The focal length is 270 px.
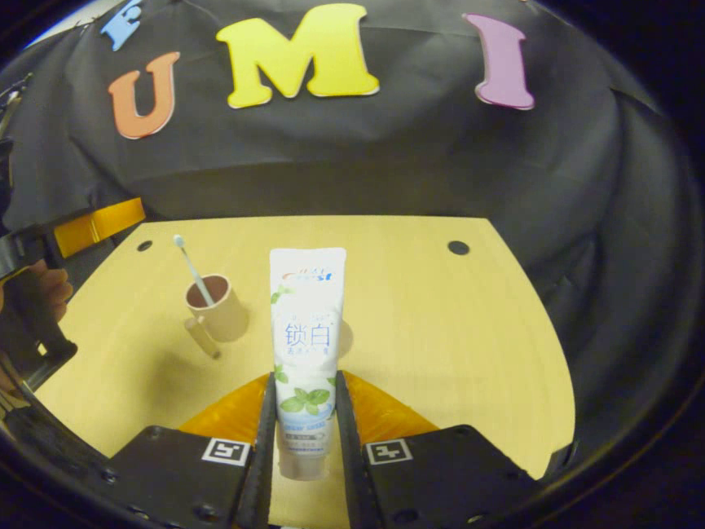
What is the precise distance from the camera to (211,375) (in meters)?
0.335

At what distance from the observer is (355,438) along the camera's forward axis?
0.257ft

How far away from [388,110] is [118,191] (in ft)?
3.021

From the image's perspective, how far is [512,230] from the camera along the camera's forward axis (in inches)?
26.05

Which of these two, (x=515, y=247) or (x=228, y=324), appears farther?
(x=515, y=247)

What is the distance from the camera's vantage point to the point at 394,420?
92 millimetres

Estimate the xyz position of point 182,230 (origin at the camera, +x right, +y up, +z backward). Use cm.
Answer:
(-50.5, 11.7, -65.8)

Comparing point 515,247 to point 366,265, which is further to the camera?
point 515,247

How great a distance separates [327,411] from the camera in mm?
114

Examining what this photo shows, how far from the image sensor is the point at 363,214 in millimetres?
680

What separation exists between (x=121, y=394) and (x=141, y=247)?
1.713 feet

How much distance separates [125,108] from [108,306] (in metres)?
0.693

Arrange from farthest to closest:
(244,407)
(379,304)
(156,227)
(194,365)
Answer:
(156,227)
(379,304)
(194,365)
(244,407)

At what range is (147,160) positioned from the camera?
55.2cm

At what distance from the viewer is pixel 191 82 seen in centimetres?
41.6

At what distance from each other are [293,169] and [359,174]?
0.162 m

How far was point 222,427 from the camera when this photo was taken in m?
0.076

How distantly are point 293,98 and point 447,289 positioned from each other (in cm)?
57.3

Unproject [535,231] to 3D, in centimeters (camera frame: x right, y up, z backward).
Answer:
(56.1, 10.6, -64.7)

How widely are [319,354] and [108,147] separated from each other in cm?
101.4

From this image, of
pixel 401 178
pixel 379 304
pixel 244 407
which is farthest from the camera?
pixel 401 178

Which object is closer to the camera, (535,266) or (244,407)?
(244,407)

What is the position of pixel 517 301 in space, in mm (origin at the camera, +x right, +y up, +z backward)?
(342, -85, -453)
